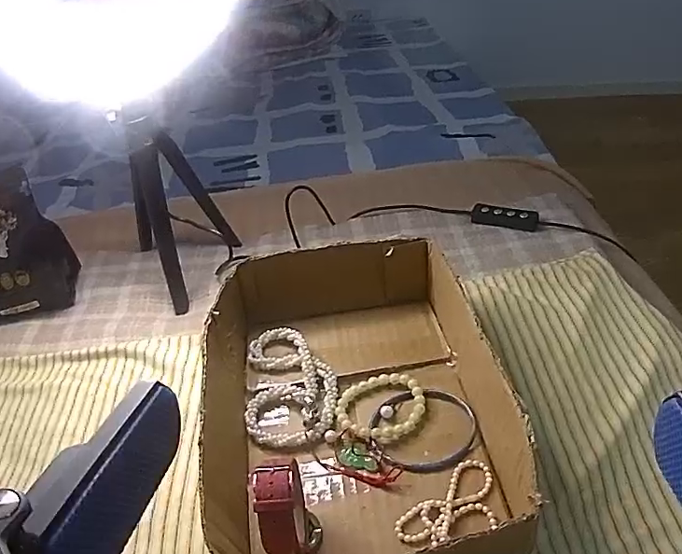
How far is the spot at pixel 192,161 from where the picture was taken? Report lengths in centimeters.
I'd say 83.4 centimeters.
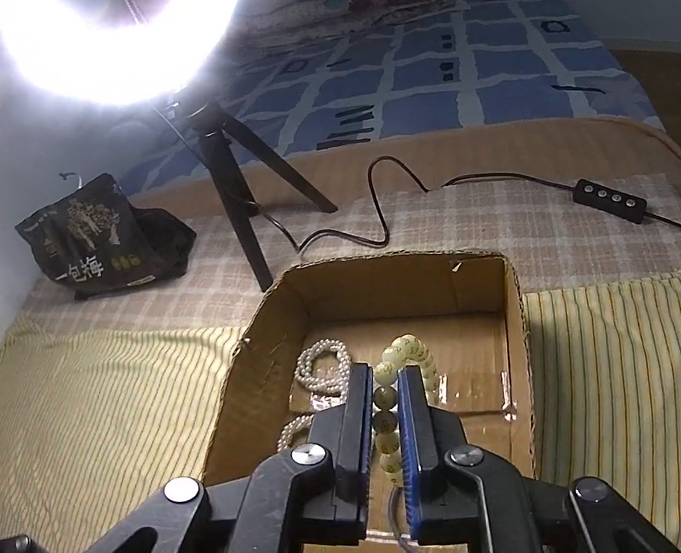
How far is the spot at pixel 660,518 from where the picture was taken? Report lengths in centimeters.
I'd say 14.8 centimeters.
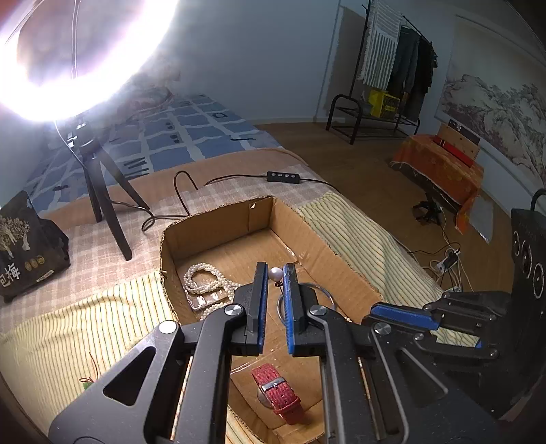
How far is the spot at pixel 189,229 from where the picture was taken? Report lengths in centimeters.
I'd say 24.8 centimeters.
